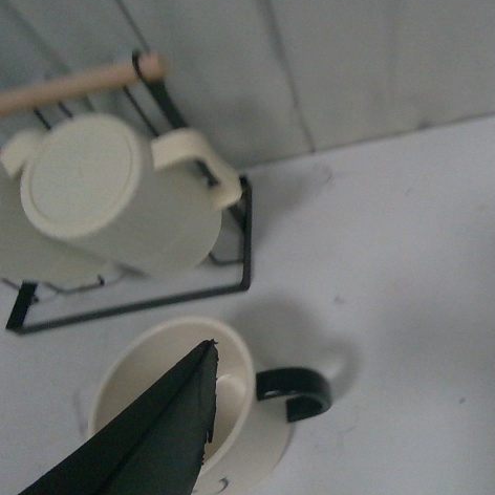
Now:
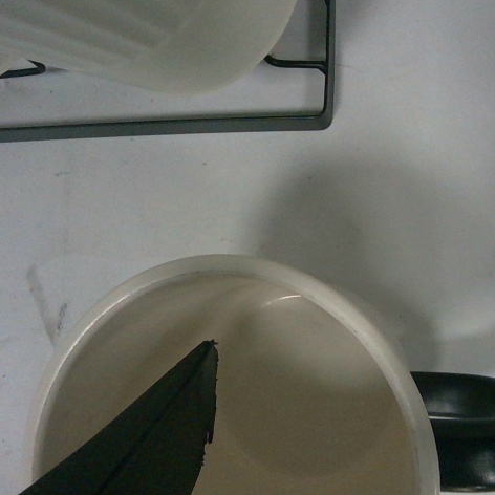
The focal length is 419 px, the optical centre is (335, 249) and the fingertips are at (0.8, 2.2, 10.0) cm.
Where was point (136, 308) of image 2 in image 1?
[152, 345]
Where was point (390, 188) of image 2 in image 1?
[279, 314]
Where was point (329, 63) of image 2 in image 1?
[246, 259]
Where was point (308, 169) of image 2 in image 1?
[237, 312]
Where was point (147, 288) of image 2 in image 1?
[158, 331]
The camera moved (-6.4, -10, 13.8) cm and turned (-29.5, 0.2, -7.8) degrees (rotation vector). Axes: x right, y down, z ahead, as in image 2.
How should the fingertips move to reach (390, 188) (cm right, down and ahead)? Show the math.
Same point in image 1: (279, 314)
Lens distortion: small
Without the rotation = (279, 314) rotated by (29.5, -0.2, 7.8) degrees = (281, 82)
Shift in x = 281 - 390 = -109 px
Pixels from centre = 281 - 335 = -54 px
Depth = (focal length * move right - pixels from centre * move ahead) / shift = (419 * (-6.4) - (-54) * 13.8) / (-109) = (-2681.6 - (-745.2)) / (-109) = -1936.4 / (-109) = 17.8 cm
Right of the camera = (x - centre x) * depth / focal length = (390 - 335) * 17.8 / 419 = 2.3 cm
Down from the camera = (y - centre y) * depth / focal length = (188 - 249) * 17.8 / 419 = -2.6 cm
From the fingertips = (right, down, depth) - fingertips = (2.3, -2.6, 17.8) - (0.8, 2.2, 10.0) = (1.5, -4.8, 7.8) cm
Between the fingers? no
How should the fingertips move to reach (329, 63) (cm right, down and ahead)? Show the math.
Same point in image 1: (246, 259)
Lens distortion: small
Without the rotation = (246, 259) rotated by (29.5, -0.2, 7.8) degrees = (247, 10)
Shift in x = 247 - 329 = -82 px
Pixels from centre = 247 - 335 = -88 px
Depth = (focal length * move right - pixels from centre * move ahead) / shift = (419 * (-6.4) - (-88) * 13.8) / (-82) = (-2681.6 - (-1214.4)) / (-82) = -1467.2 / (-82) = 17.9 cm
Right of the camera = (x - centre x) * depth / focal length = (329 - 335) * 17.9 / 419 = -0.3 cm
Down from the camera = (y - centre y) * depth / focal length = (63 - 249) * 17.9 / 419 = -7.9 cm
From the fingertips = (right, down, depth) - fingertips = (-0.3, -7.9, 17.9) - (0.8, 2.2, 10.0) = (-1.1, -10.1, 7.9) cm
Between the fingers? no
